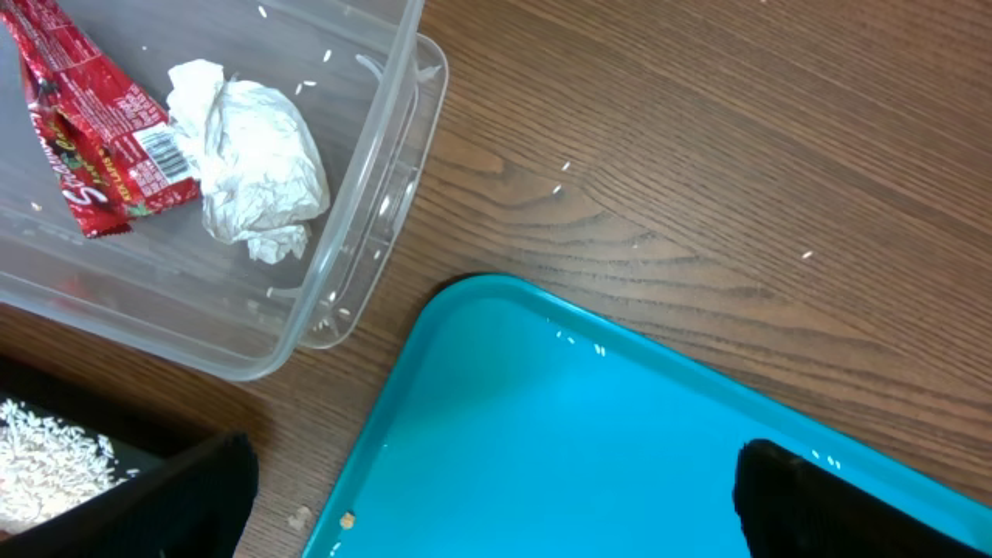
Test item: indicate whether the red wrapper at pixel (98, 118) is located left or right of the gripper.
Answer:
I'd say left.
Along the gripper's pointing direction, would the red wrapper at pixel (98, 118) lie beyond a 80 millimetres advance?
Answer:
Yep
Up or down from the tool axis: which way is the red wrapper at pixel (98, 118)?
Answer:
It's up in the gripper's frame.
